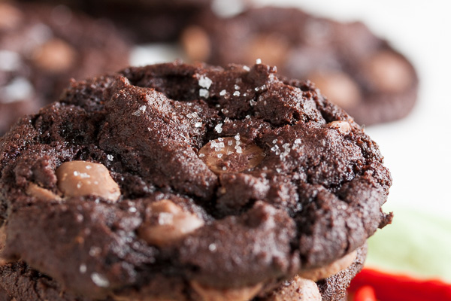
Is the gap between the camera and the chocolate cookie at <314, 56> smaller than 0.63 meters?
yes
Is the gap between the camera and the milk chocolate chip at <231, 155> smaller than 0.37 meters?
yes
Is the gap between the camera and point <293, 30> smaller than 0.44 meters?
yes
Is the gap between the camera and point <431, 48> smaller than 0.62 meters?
yes
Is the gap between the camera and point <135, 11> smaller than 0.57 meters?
yes
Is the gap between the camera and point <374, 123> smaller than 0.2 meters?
no
